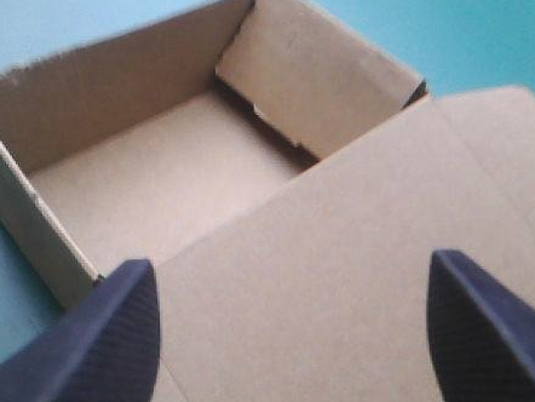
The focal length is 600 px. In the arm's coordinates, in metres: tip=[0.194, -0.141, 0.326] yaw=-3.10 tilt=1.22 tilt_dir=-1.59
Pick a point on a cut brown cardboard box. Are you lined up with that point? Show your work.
Cut brown cardboard box: at (236, 142)
Where the gripper would land, going straight down: below the picture
Gap right in the picture: about -0.003 m
Gap up in the picture: about 0.328 m
Picture right, in the arm's axes = (cos(yaw), sin(yaw)) = (cos(-3.10), sin(-3.10)) = (-0.999, -0.042)
Picture up, in the arm's axes = (-sin(yaw), cos(yaw)) = (0.042, -0.999)
Move = gap right * picture right + gap up * picture up = -0.003 * (-0.999, -0.042) + 0.328 * (0.042, -0.999) = (0.017, -0.328) m
Target = tip + move = (0.194, -0.141) + (0.017, -0.328) = (0.211, -0.469) m
Distance to move = sqrt(0.017^2 + (-0.328)^2) = 0.328 m
Lined up (within 0.02 m)? 0.328 >= 0.02, so no
